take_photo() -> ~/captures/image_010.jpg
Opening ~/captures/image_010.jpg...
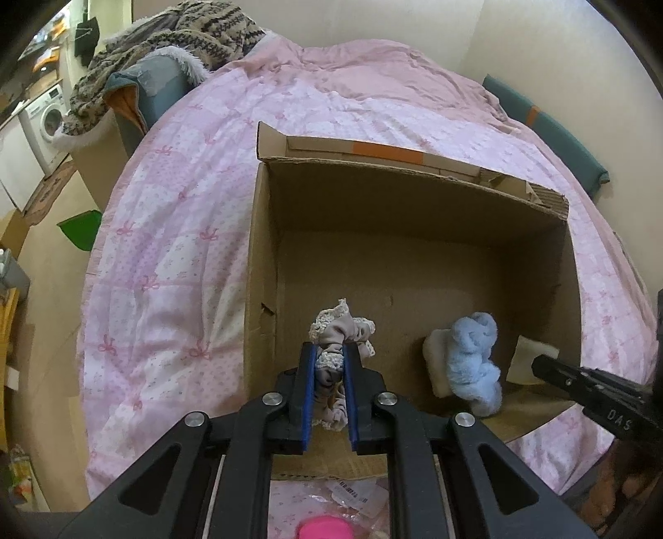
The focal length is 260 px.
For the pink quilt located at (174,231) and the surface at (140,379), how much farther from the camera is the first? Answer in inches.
~2.6 in.
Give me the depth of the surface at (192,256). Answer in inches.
~9.8 in.
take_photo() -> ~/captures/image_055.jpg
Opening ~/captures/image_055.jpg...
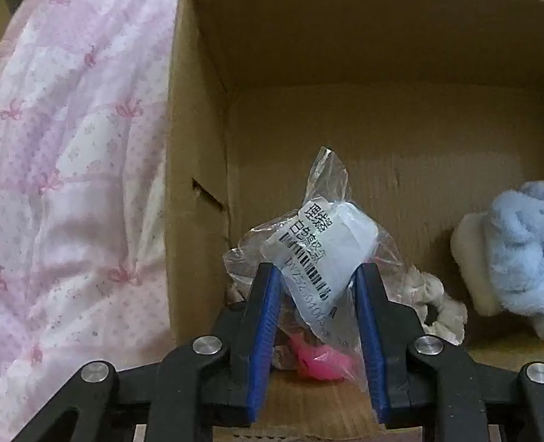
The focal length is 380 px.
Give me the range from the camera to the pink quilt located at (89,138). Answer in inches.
~10.4 in.
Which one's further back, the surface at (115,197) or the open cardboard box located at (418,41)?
The surface at (115,197).
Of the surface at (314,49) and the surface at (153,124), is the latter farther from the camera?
Yes.
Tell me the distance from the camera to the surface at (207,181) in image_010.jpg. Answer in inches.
~11.9 in.
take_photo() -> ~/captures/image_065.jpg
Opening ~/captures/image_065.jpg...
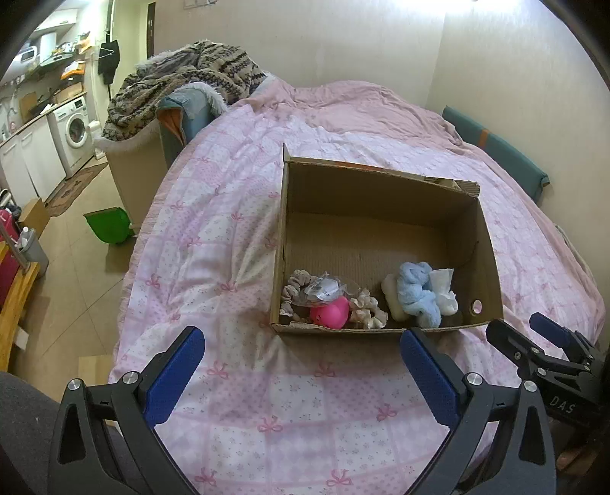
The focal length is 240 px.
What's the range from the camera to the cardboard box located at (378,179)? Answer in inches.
~10.6 in.
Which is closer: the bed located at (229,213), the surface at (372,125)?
The bed located at (229,213).
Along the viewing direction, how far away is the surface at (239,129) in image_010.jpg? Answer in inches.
~14.5 in.
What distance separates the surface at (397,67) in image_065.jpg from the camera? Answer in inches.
~47.5 in.
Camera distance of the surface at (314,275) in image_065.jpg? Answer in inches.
~12.4 in.
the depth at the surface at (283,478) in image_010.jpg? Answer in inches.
~4.2 in.
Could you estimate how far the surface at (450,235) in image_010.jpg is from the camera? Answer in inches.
~9.4 in.
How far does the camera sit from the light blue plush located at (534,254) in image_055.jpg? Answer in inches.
~6.5 in.
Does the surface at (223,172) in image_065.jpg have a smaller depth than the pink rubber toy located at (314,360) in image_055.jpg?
No.
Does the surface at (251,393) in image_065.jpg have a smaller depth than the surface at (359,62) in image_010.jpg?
Yes.
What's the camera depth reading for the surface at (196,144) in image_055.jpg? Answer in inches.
~6.2 in.
